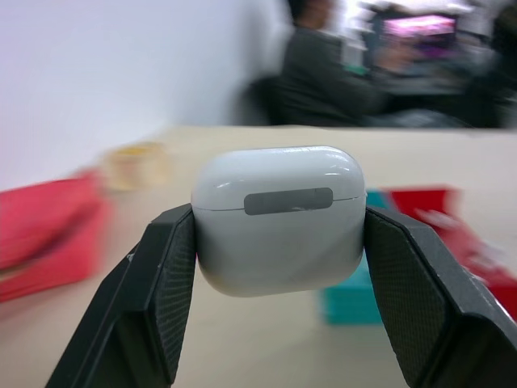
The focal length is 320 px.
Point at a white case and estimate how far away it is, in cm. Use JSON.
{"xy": [278, 218], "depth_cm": 8.8}
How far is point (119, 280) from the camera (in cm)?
6.6
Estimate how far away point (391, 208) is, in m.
0.329
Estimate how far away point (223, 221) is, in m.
0.088
